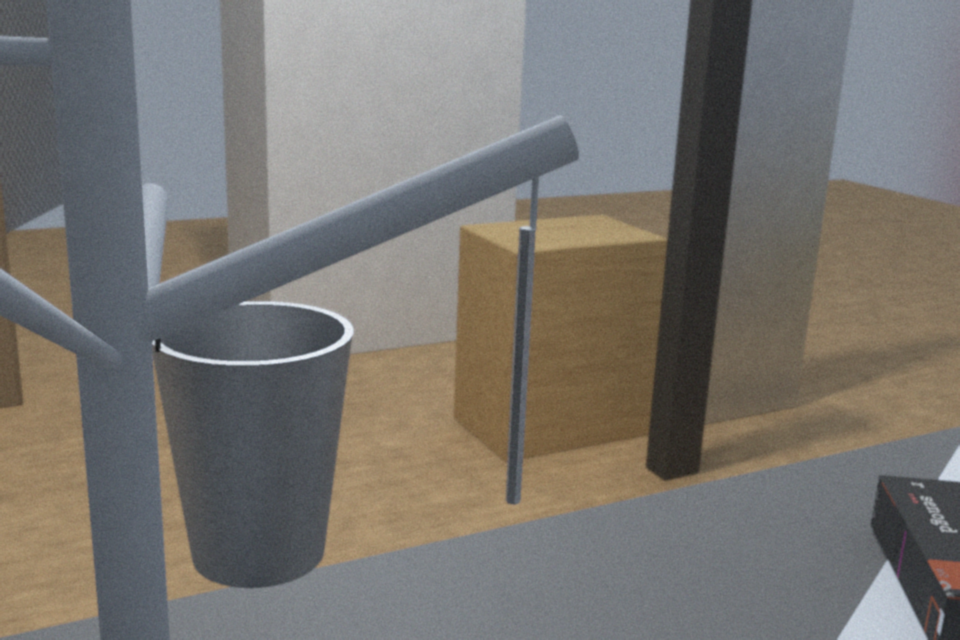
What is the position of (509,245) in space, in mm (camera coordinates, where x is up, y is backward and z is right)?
(168, -2335, 67)

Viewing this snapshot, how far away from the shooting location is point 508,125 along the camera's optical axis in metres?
3.123

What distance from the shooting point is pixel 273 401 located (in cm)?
36.8

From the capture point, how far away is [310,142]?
2.859 m

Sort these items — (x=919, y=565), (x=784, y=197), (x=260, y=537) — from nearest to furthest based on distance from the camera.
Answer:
(x=260, y=537) < (x=919, y=565) < (x=784, y=197)

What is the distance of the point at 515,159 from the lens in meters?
0.250

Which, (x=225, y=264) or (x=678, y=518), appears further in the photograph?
(x=678, y=518)

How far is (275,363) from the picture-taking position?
0.362m

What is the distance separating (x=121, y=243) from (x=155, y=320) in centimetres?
2.0

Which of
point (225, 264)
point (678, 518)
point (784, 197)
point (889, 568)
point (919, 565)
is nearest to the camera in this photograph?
point (225, 264)

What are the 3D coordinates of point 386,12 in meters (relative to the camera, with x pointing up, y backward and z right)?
(0.846, -2.850, -0.257)

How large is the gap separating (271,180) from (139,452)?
266.8cm

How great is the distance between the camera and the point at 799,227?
264.7cm

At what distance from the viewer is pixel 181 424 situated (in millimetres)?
377

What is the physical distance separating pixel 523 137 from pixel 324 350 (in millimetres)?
152

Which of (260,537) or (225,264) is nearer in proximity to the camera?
(225,264)

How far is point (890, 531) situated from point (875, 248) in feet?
14.865

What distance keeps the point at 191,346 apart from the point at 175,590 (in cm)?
160.0

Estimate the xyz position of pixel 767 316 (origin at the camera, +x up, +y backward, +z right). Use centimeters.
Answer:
(0.9, -268.7, 74.6)

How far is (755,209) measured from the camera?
2.562 metres

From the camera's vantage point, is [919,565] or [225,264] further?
[919,565]

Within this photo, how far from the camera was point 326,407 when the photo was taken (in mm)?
385

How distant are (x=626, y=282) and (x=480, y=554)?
77.75 inches
